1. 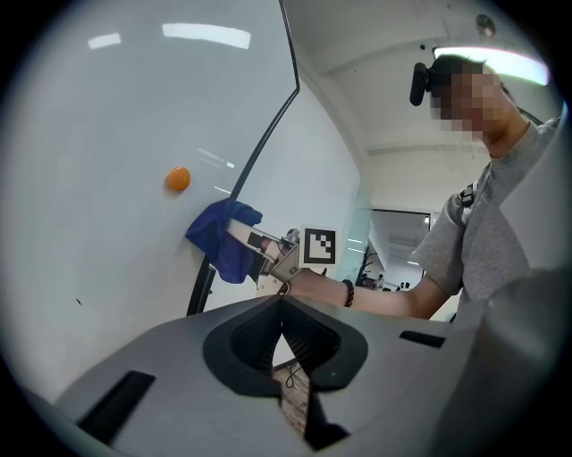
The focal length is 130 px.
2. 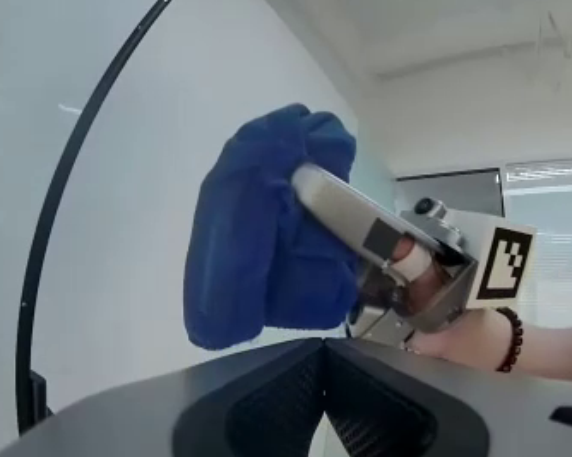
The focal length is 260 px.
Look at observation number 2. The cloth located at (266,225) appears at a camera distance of 5.8 inches.
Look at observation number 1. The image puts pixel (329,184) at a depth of 43.4 inches.
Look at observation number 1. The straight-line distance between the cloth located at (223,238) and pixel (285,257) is 4.2 inches.
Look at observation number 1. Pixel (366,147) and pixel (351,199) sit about 58.0 inches from each other.
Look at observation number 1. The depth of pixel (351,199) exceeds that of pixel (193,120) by 51.7 inches.
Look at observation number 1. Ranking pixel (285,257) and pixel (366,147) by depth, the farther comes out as pixel (366,147).
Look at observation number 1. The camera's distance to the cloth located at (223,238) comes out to 8.3 inches.
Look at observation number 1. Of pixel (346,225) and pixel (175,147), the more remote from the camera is pixel (346,225).
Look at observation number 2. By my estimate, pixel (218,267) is 5.7 inches from the camera.
